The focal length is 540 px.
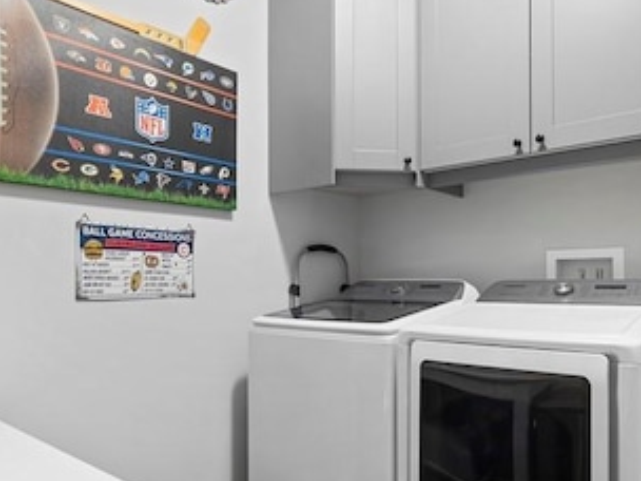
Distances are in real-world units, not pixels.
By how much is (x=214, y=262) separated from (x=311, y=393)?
27.7 inches

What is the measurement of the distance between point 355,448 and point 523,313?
2.30 ft

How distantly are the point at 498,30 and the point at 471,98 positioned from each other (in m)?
0.24

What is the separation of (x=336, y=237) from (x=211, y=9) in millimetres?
1123

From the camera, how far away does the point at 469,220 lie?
2.43m

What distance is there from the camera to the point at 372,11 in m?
2.24

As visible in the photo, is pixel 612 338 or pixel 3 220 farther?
pixel 3 220

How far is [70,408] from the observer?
1.79 m

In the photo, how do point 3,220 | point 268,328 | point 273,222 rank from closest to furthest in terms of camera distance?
point 3,220, point 268,328, point 273,222

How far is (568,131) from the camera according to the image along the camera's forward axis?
177 cm

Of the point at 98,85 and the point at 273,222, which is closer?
the point at 98,85

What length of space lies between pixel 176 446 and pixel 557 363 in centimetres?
145

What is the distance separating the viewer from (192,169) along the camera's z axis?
7.05 ft

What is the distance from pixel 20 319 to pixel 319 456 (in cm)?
103

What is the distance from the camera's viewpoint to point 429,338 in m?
1.57

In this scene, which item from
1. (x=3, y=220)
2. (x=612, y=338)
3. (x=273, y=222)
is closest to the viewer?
(x=612, y=338)

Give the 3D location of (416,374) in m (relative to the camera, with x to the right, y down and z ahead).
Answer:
(0.30, 0.41, 1.58)

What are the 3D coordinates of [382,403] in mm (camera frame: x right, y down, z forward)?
(201, 518, 1631)

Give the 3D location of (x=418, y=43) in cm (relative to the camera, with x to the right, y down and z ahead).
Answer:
(40, -76, 221)

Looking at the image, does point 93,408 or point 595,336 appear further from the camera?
point 93,408

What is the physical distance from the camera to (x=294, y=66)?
7.79 feet

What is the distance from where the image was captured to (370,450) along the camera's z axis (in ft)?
5.42

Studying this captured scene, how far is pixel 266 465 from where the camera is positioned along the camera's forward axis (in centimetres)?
197
